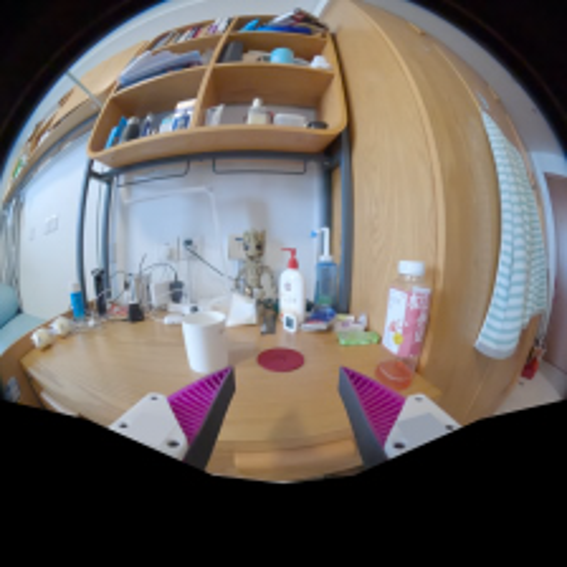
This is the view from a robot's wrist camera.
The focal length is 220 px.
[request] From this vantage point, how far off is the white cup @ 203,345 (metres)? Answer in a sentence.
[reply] By my estimate, the white cup @ 203,345 is 0.320 m from the camera.
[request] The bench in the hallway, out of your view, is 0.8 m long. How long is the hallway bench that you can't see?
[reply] The hallway bench is 0.8 m long.
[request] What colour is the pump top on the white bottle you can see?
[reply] Red
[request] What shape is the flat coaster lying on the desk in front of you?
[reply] The coaster is round.
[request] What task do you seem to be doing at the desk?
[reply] Perhaps placing the cup on the coaster
